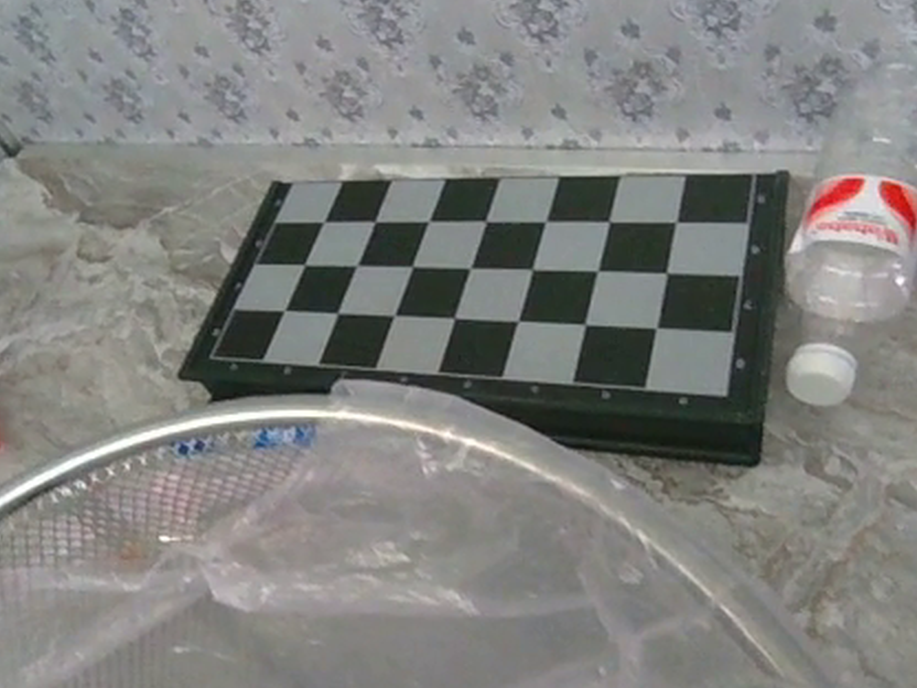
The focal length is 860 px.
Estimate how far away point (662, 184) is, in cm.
52.8
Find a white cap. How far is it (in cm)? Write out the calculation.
Pixel: (818, 369)
Opposite edges: (788, 373), (854, 373)
Span in the image = 854 − 788 = 66 px
Physical span ≈ 3.1 cm
Distance from the camera = focal length × physical span / span in the image = 860 × 3.1 / 66 = 40.4 cm
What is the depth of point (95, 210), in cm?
76.0
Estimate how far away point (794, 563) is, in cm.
42.7
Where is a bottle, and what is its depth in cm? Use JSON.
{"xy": [851, 259], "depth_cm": 44.3}
